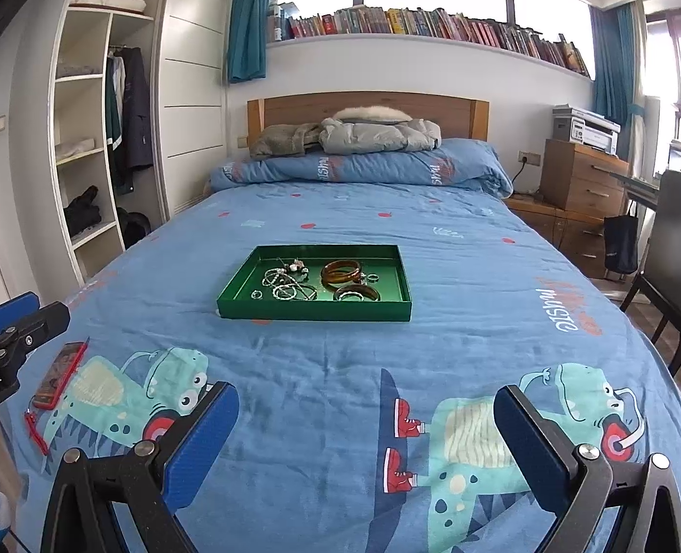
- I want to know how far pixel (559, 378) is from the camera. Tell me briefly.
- Depth: 11.7 in.
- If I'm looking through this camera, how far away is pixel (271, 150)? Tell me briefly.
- 55.8 in, roughly.
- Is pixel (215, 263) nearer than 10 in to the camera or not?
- No.
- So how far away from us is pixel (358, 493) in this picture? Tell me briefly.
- Close to 8.6 in.
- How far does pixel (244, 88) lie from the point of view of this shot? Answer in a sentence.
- I'd estimate 69.0 in.
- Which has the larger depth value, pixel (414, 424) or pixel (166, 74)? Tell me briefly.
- Pixel (166, 74), by depth.
